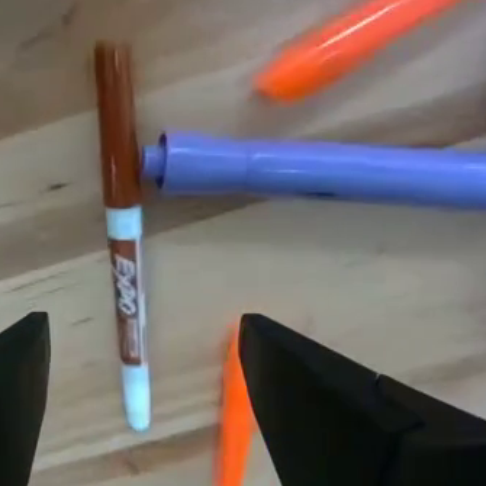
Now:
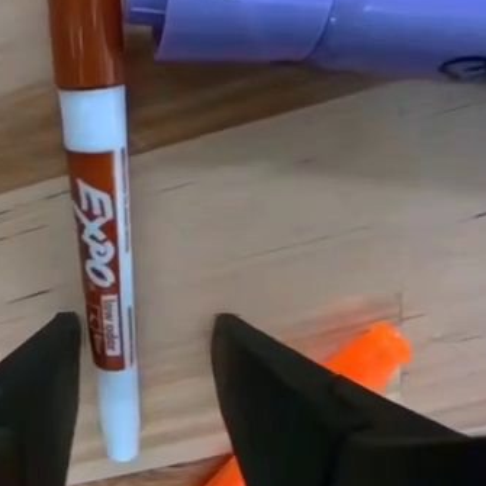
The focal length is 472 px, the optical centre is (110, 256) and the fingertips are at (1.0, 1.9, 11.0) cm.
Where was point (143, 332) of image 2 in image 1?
[154, 342]
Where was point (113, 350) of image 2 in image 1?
[134, 353]
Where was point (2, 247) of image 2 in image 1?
[66, 292]
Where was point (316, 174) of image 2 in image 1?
[251, 245]
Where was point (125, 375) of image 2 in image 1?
[141, 370]
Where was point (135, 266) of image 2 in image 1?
[147, 301]
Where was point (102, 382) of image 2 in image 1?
[125, 375]
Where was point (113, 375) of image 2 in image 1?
[133, 370]
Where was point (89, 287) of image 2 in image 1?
[120, 315]
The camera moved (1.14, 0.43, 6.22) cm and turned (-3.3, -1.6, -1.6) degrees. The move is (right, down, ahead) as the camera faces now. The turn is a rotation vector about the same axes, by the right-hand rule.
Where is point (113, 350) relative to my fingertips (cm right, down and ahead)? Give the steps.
Match in image 1: (134, 353)
Lens distortion: small
Without the rotation = (134, 353) rotated by (3.3, 1.6, 1.6) degrees = (145, 326)
Shift in x = 145 - 113 = 32 px
Pixels from centre = 145 - 110 = 35 px
Depth = (focal length * move right - pixels from centre * move ahead) / shift = (472 * 1.14 - 35 * 6.22) / 32 = (538.08 - 217.7) / 32 = 320.38 / 32 = 10.0 cm
Right of the camera = (x - centre x) * depth / focal length = (113 - 110) * 10.0 / 472 = 0.1 cm
Down from the camera = (y - centre y) * depth / focal length = (350 - 256) * 10.0 / 472 = 2.0 cm
Offset = (right, down, depth) - fingertips = (0.1, 2.0, 10.0) - (1.0, 1.9, 11.0) = (-0.9, 0.1, -1.0) cm
Is that point where the fingertips would close? yes
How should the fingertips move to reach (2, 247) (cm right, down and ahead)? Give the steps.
Match in image 1: (66, 292)
Lens distortion: small
Without the rotation = (66, 292) rotated by (3.3, 1.6, 1.6) degrees = (79, 264)
Shift in x = 79 - 2 = 77 px
Pixels from centre = 79 - 110 = -31 px
Depth = (focal length * move right - pixels from centre * move ahead) / shift = (472 * 1.14 - (-31) * 6.22) / 77 = (538.08 - (-192.82)) / 77 = 730.9 / 77 = 9.5 cm
Right of the camera = (x - centre x) * depth / focal length = (2 - 110) * 9.5 / 472 = -2.2 cm
Down from the camera = (y - centre y) * depth / focal length = (247 - 256) * 9.5 / 472 = -0.2 cm
Offset = (right, down, depth) - fingertips = (-2.2, -0.2, 9.5) - (1.0, 1.9, 11.0) = (-3.2, -2.1, -1.5) cm
Is that point where the fingertips would close? no
